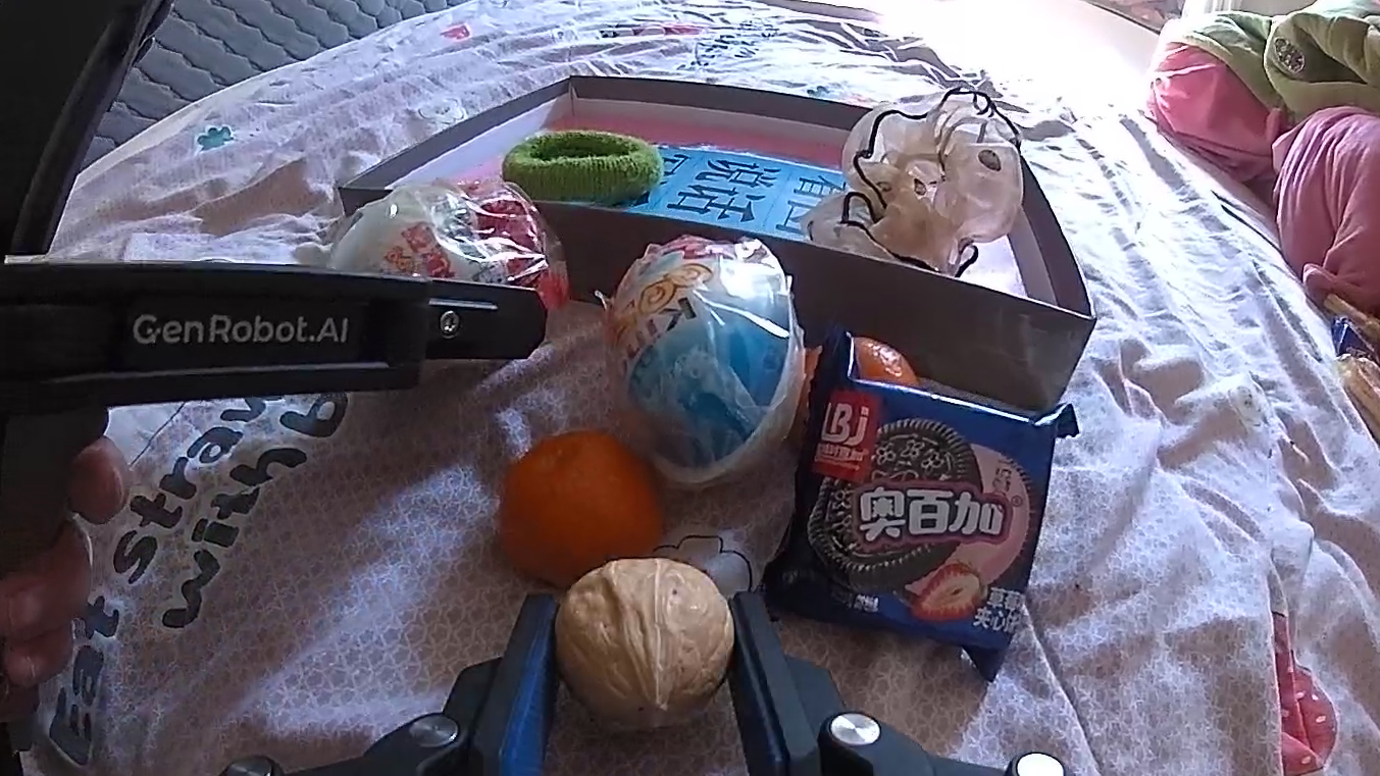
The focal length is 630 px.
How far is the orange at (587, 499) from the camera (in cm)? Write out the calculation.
Physical size ≈ 4.0 cm
Opposite edges: (498, 534), (655, 474)
Apparent size = sqrt((655 - 498)^2 + (534 - 474)^2) = 168 px
Distance = focal length * physical size / apparent size = 630 * 4.0 / 168 = 15.0 cm
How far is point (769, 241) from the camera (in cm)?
18.3
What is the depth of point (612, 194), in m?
0.265
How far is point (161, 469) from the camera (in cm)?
16.5
